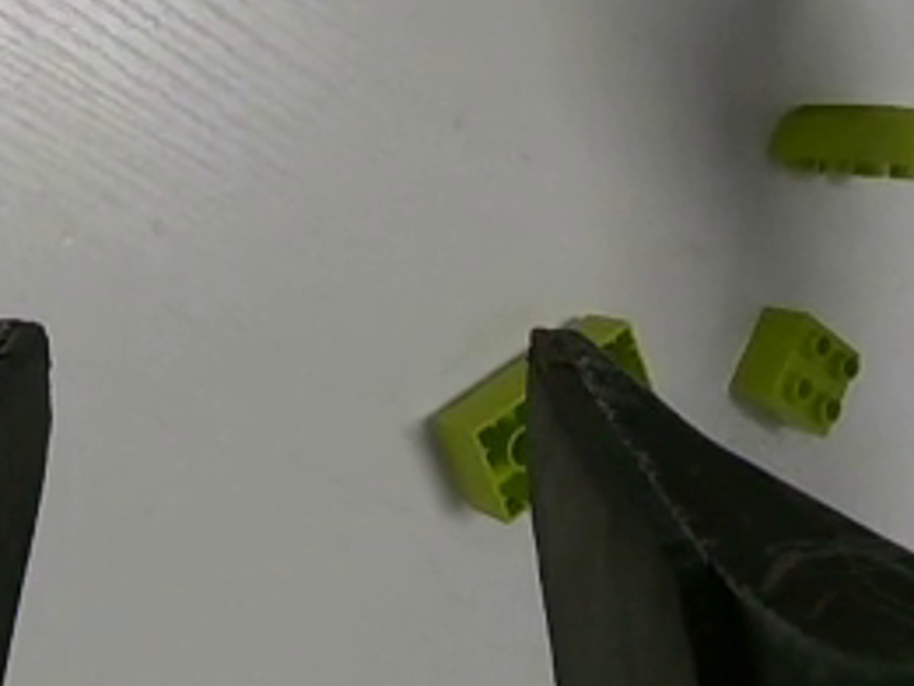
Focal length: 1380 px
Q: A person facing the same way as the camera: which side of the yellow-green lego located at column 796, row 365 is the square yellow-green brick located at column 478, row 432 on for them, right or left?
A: left
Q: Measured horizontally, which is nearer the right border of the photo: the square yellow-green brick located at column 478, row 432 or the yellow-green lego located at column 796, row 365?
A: the yellow-green lego
